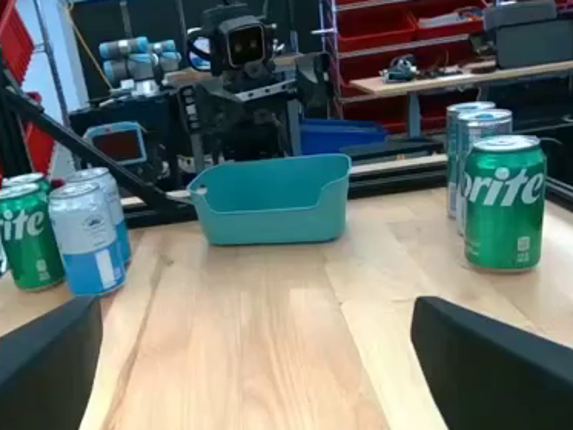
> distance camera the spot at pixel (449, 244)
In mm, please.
Approximately 582 millimeters.
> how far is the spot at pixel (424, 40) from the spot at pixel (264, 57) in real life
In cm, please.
I'd say 261.8 centimeters.
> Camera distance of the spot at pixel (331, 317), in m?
Roughly 0.457 meters.
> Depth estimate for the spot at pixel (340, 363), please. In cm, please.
Approximately 39.2 centimeters.
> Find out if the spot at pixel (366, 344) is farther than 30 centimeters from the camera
Yes
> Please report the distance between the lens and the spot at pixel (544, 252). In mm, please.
Maybe 544 millimeters.
